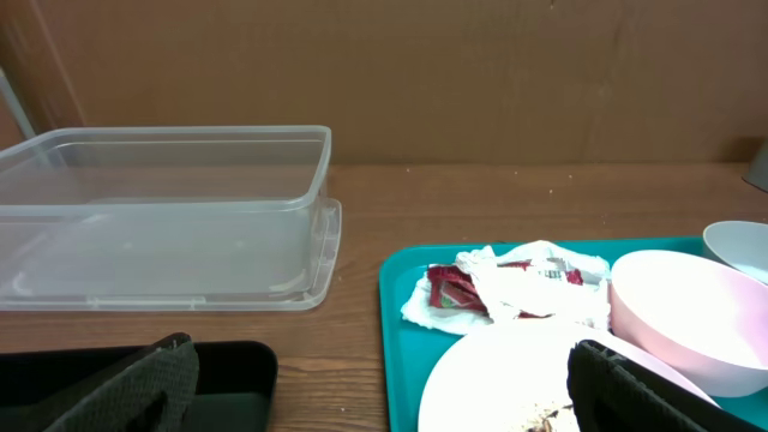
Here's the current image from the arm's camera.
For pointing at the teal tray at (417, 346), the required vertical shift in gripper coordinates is down.
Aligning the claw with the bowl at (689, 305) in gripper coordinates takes 25.4cm to the right and 13.5cm down.
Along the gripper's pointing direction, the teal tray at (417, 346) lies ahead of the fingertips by 15.6cm.
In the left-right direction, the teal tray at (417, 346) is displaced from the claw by 2.5cm to the right.
